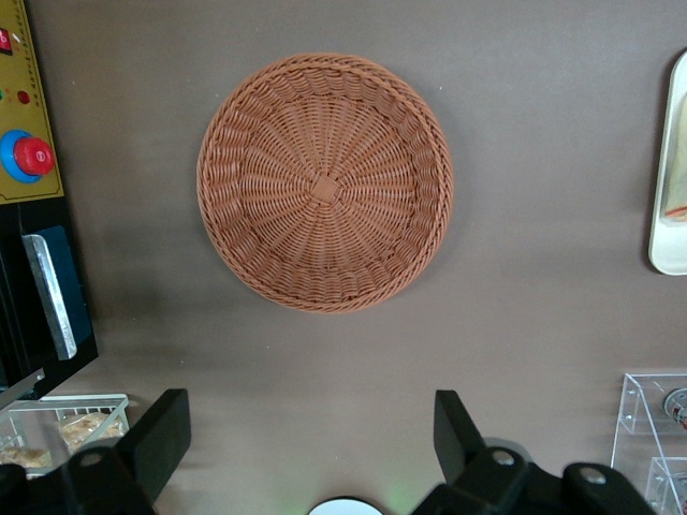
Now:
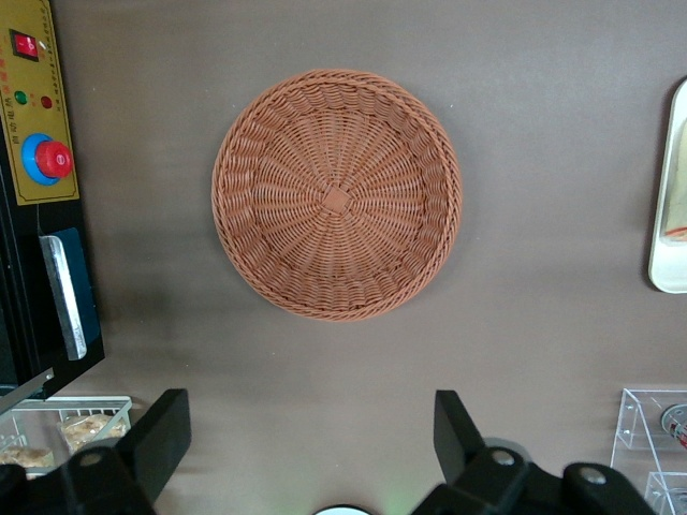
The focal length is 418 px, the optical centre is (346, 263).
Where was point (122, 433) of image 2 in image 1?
[121, 432]
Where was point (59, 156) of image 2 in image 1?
[39, 152]
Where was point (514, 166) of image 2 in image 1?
[508, 149]
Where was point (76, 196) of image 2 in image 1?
[61, 194]
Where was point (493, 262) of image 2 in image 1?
[488, 248]
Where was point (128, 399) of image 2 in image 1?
[124, 397]
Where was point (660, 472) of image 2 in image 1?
[663, 457]
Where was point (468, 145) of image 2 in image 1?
[459, 128]
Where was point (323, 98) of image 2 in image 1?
[307, 84]
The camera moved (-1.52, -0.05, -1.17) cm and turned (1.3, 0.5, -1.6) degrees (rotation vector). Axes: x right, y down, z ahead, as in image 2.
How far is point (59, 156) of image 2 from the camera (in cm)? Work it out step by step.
In image 1: (39, 152)
Lens distortion: small
Without the rotation = (39, 152) rotated by (-1.3, -0.5, 1.6) degrees = (38, 153)
Parallax in x = 38 - 59 = -21 px
Pixels from centre = 38 - 346 = -308 px
Depth = (focal length × move right - pixels from centre × move ahead) / parallax = (418 × (-1.52) - (-308) × (-1.17)) / (-21) = (-635.36 - 360.36) / (-21) = -995.72 / (-21) = 47.4 cm
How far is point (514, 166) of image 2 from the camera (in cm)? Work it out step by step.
In image 1: (508, 149)
Lens distortion: small
Without the rotation = (508, 149) rotated by (-1.3, -0.5, 1.6) degrees = (506, 164)
Parallax in x = 506 - 514 = -8 px, too small to triangulate
Depth by eye ≈ 51.0 cm
